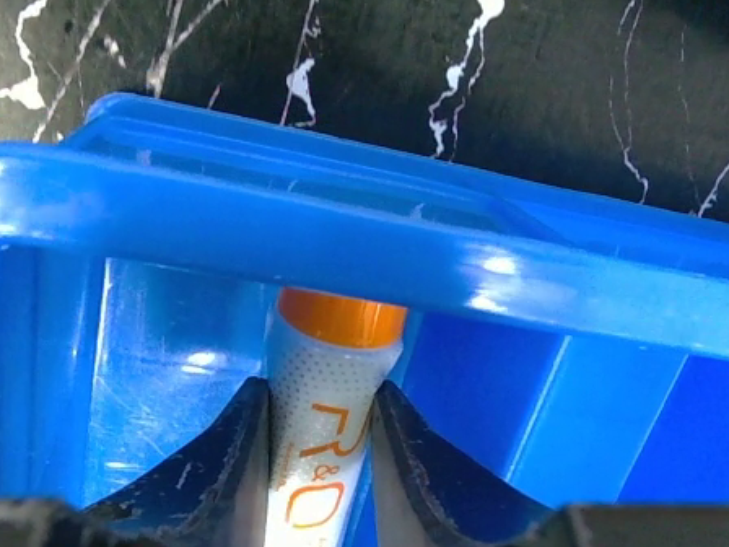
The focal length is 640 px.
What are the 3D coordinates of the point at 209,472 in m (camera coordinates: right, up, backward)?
(-0.022, -0.028, -0.088)

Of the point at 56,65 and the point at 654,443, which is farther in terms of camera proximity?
the point at 654,443

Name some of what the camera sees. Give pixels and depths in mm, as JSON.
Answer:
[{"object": "white orange-capped toothpaste tube", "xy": [326, 391], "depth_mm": 127}]

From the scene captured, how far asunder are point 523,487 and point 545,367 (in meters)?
0.080

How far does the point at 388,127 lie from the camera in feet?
0.495

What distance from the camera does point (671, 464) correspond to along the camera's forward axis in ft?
0.628

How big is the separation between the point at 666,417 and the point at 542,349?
8.7 cm

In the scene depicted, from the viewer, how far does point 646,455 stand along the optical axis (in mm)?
197

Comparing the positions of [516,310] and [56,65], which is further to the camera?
[56,65]

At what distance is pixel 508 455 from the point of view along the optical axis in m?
0.132

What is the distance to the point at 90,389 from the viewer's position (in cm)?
15.4

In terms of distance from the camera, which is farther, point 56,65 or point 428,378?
point 428,378

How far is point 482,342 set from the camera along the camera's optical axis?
0.148 metres

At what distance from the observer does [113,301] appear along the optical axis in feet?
0.488

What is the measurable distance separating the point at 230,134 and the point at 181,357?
58mm

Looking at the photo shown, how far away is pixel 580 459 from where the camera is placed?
0.195 meters

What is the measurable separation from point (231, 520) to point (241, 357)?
3.42 inches

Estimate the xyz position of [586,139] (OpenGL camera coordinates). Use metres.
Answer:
(0.055, 0.033, -0.162)
